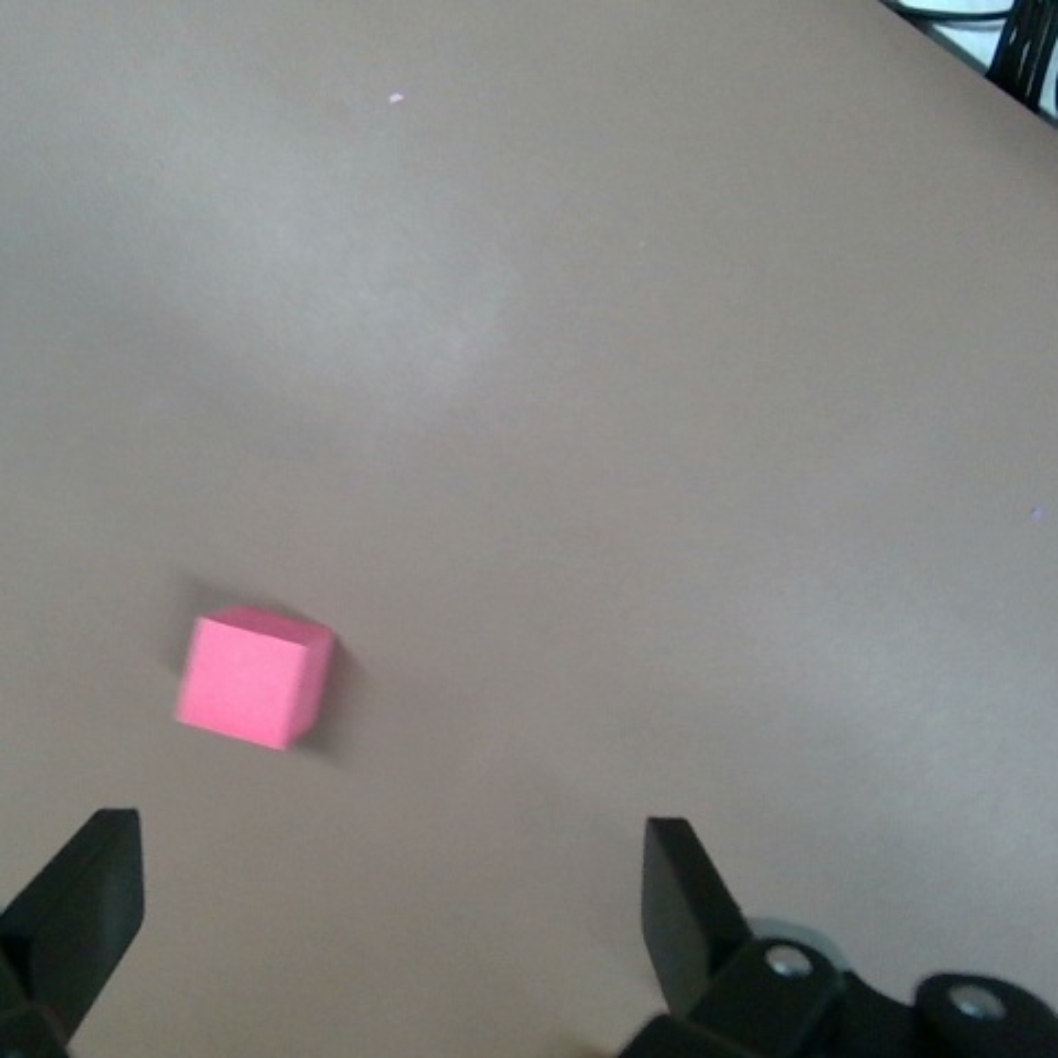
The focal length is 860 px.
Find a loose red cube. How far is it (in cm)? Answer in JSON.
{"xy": [254, 677], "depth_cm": 45.7}
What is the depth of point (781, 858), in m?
0.484
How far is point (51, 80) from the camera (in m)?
0.518
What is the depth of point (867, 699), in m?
0.473
